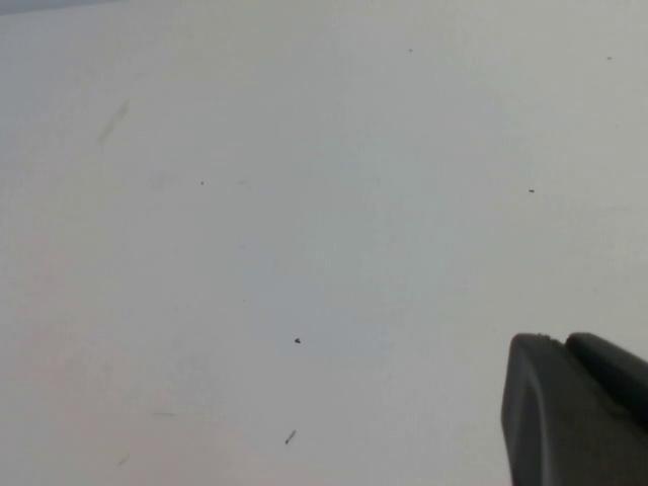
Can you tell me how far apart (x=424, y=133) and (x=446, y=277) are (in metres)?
0.121

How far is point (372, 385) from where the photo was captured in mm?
259

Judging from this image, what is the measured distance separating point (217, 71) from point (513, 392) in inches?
16.08

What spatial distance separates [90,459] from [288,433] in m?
0.082

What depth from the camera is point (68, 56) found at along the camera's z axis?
1.698 ft

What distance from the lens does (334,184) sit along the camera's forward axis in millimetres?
359

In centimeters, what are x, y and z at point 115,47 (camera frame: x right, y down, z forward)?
(-17.1, -17.2, 51.8)

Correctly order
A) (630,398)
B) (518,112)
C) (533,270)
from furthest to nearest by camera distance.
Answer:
1. (518,112)
2. (533,270)
3. (630,398)

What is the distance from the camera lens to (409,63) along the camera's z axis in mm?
441

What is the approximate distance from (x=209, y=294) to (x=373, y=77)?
0.211 m

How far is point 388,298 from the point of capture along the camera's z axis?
293mm

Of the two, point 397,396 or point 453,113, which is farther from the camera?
point 453,113

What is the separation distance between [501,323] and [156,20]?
42.2cm

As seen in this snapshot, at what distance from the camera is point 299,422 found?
0.825 ft

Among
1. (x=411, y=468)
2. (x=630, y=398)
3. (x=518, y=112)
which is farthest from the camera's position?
(x=518, y=112)

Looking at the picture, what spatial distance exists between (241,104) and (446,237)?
19.3 cm

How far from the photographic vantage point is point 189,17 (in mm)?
537

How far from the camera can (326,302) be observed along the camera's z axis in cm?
29.6

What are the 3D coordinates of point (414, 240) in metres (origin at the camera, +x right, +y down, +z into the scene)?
(0.049, -0.006, 0.318)

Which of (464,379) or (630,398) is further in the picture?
(464,379)

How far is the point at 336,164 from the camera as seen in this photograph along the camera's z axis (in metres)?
0.372

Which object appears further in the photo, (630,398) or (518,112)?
(518,112)

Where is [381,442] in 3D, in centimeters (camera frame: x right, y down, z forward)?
(2.4, 7.5, 23.9)
